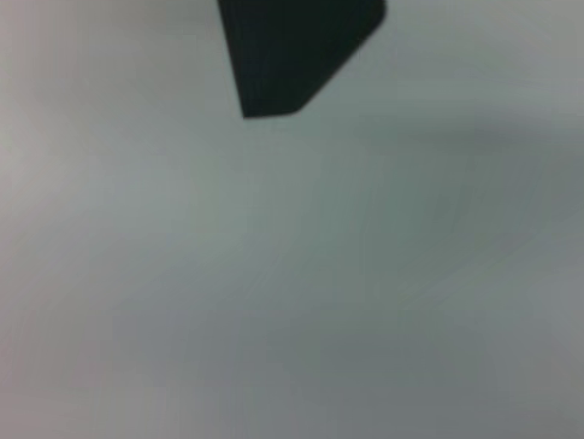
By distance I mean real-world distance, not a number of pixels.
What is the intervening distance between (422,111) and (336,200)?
51 millimetres

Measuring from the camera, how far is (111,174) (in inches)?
9.33

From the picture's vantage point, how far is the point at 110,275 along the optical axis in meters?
0.220

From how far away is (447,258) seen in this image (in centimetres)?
23.2

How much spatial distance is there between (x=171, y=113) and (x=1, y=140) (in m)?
0.054

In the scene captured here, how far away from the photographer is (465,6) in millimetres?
289

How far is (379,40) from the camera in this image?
10.88 inches

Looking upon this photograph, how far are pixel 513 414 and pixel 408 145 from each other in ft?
0.315

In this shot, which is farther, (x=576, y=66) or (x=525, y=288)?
(x=576, y=66)

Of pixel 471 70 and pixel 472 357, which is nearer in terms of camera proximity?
pixel 472 357

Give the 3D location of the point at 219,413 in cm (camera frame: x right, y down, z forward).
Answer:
(-2.0, 5.3, 20.2)

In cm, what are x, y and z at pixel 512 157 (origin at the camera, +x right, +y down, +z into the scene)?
(7.8, -2.2, 25.4)

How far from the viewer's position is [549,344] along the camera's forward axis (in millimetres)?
220

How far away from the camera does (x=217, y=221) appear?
232 mm

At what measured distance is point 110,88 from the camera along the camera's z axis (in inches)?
9.99

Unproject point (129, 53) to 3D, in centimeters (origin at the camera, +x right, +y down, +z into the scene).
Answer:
(-5.7, -5.9, 26.2)

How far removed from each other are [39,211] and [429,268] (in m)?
0.122

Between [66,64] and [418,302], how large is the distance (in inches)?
5.69

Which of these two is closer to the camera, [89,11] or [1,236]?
[1,236]

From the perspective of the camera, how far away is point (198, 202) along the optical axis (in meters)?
0.235

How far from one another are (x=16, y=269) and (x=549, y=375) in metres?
0.160
